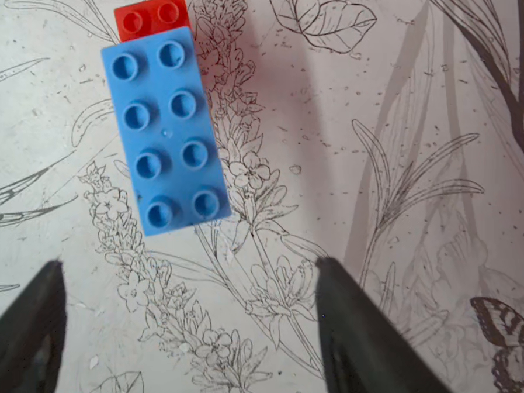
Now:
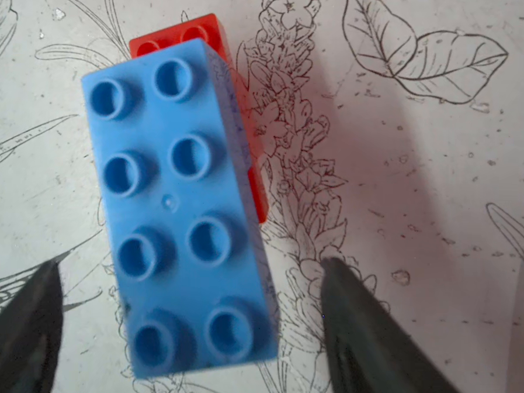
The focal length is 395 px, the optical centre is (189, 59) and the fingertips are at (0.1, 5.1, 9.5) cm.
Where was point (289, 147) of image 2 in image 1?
[225, 83]
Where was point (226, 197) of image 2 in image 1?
[204, 128]
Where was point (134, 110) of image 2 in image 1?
[141, 74]
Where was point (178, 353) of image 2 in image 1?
[173, 219]
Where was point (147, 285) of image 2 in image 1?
[154, 182]
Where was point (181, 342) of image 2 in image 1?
[175, 212]
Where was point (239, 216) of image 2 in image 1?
[211, 140]
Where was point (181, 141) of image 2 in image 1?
[177, 96]
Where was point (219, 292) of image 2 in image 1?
[199, 183]
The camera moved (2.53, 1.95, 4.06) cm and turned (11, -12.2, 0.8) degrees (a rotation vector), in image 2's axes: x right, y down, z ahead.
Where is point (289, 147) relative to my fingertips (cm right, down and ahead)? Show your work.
Same point in image 1: (225, 83)
Lens distortion: small
Corrected for the turn = (225, 83) rotated by (-11, 12.2, -0.8) degrees = (317, 163)
Parallax in x = 317 - 289 = 28 px
Pixels from centre = 317 - 189 = 128 px
Depth = (focal length * move right - pixels from centre * move ahead) / parallax = (395 * 2.53 - 128 * 4.06) / 28 = (999.35 - 519.68) / 28 = 479.67 / 28 = 17.1 cm
Right of the camera ≈ 4.3 cm
Down from the camera ≈ 3.5 cm
From the fingertips = (right, down, depth) - fingertips = (4.3, 3.5, 17.1) - (0.1, 5.1, 9.5) = (4.2, -1.6, 7.6) cm
Between the fingers? no
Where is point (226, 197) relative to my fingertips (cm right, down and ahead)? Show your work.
Same point in image 1: (204, 128)
Lens distortion: small
Corrected for the turn = (204, 128) rotated by (-11, 12.2, -0.8) degrees = (295, 213)
Parallax in x = 295 - 226 = 69 px
Pixels from centre = 295 - 189 = 106 px
Depth = (focal length * move right - pixels from centre * move ahead) / parallax = (395 * 2.53 - 106 * 4.06) / 69 = (999.35 - 430.36) / 69 = 568.99 / 69 = 8.2 cm
Right of the camera ≈ 0.8 cm
Down from the camera ≈ 2.7 cm
From the fingertips = (right, down, depth) - fingertips = (0.8, 2.7, 8.2) - (0.1, 5.1, 9.5) = (0.7, -2.4, -1.3) cm
Between the fingers? no
